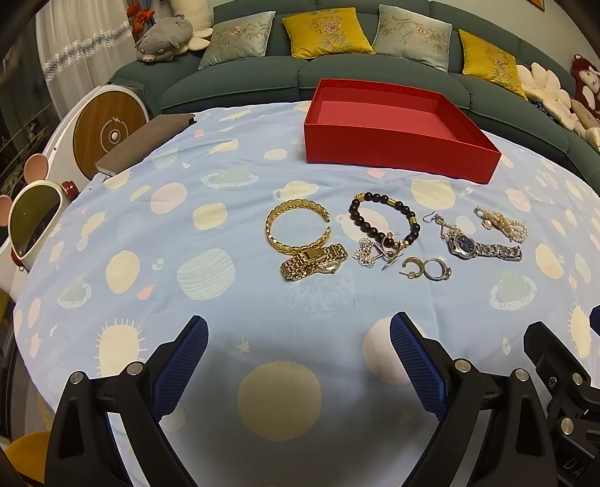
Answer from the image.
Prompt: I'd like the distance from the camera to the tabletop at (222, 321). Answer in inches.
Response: It's 6.1 in away.

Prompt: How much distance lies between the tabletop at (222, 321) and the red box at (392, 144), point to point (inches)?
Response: Around 9.2 in.

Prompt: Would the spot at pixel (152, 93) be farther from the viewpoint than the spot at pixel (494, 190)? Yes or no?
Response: yes

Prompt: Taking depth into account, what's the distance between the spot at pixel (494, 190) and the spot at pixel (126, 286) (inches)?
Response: About 16.7 in.

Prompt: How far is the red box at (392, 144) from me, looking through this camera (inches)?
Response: Roughly 8.9 in.

